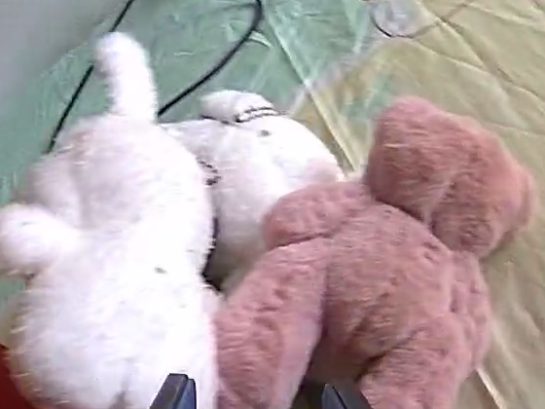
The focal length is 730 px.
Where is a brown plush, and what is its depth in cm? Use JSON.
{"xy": [364, 285], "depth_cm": 24.9}
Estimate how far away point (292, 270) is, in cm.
25.5
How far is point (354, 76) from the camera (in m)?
0.410
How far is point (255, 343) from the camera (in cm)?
23.7
